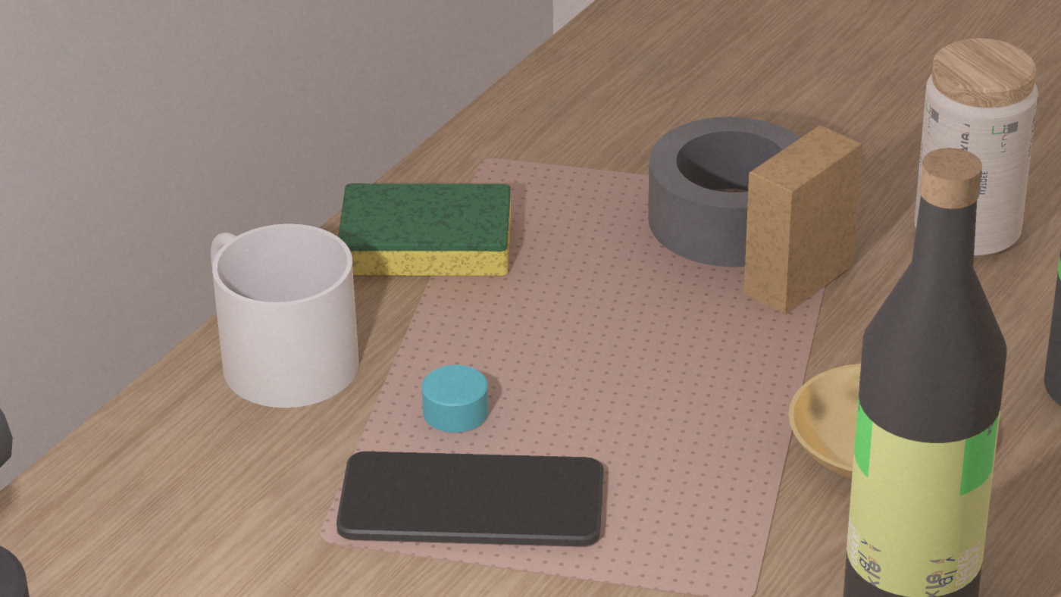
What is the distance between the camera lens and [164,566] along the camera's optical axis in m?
1.534

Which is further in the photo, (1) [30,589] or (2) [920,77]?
(2) [920,77]

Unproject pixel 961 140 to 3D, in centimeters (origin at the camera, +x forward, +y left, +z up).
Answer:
(171.5, -28.2, 10.3)

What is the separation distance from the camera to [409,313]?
5.679 ft

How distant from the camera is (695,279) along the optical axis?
1755mm

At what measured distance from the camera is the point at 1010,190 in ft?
5.711

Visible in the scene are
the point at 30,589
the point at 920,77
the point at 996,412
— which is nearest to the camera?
the point at 996,412

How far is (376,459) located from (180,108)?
519mm

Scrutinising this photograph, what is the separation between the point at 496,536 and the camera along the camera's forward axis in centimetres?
153.9

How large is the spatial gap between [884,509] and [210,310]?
0.860m

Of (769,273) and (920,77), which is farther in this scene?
(920,77)

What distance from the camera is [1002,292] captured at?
174.0 cm

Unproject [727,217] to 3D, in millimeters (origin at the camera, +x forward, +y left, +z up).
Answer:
(1743, -131, 54)

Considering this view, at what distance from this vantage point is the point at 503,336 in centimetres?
170.7

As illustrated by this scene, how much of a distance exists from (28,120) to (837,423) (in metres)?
0.632

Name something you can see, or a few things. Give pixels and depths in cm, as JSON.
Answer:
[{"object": "box", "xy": [802, 219], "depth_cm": 168.7}, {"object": "sponge", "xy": [427, 229], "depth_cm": 175.9}]

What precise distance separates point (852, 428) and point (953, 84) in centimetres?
24.5

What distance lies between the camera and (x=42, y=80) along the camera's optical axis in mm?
1863
